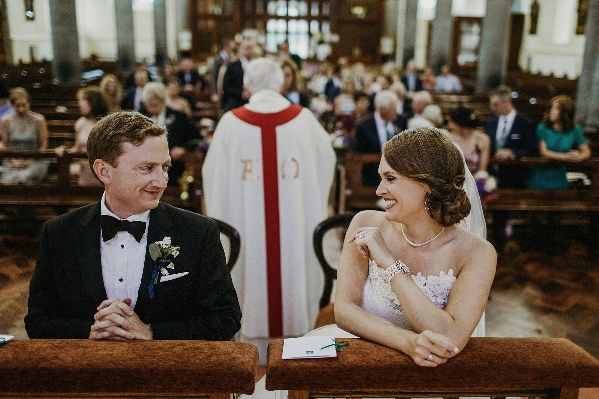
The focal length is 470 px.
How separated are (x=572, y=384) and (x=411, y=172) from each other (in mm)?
779

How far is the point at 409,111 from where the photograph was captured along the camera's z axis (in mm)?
7898

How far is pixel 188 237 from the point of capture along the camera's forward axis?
1.68 metres

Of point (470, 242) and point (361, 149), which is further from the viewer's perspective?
point (361, 149)

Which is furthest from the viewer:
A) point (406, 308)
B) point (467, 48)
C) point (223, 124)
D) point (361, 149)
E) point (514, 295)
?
point (467, 48)

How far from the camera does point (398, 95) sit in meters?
7.85

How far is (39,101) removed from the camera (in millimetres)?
9125

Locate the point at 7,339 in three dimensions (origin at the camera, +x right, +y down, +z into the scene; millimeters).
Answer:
(-815, 392, 1320)

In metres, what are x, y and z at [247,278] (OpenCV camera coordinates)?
(-0.35, 0.53, 3.15)

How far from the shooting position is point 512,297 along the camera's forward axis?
3.78m

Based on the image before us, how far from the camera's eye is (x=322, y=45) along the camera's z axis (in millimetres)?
18531

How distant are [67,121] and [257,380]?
20.5ft

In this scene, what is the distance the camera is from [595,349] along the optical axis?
3.01 m

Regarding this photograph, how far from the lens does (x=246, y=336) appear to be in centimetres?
319

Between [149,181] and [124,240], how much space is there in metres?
0.23

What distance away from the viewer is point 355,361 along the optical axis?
1.25 m

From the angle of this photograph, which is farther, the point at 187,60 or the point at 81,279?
the point at 187,60

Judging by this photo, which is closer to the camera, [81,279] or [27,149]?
[81,279]

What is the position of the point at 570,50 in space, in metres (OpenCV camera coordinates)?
(9.76, -5.37, 17.05)

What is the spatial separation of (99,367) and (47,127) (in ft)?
22.2

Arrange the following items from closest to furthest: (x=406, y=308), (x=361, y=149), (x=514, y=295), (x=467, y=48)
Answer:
(x=406, y=308)
(x=514, y=295)
(x=361, y=149)
(x=467, y=48)

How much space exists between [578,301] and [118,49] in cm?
1557

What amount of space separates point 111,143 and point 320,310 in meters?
1.42
